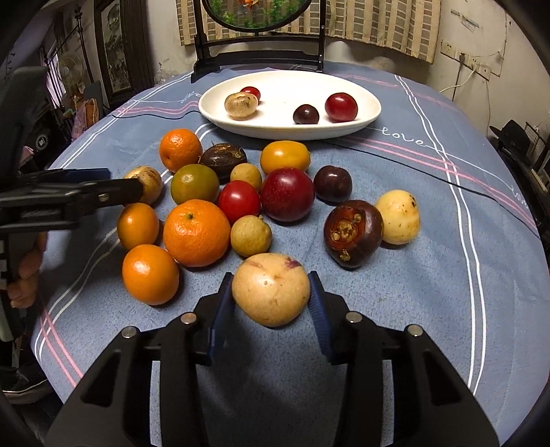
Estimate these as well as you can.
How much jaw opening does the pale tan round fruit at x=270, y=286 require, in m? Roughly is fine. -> 0.04 meters
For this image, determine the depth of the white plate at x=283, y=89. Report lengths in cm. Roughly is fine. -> 32 centimeters
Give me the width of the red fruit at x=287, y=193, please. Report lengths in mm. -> 37 millimeters
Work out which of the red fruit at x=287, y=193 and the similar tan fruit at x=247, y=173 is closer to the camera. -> the red fruit
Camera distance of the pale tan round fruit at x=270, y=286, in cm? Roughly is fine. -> 10 centimeters
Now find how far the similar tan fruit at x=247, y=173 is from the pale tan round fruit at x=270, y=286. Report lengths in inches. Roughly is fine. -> 4 inches
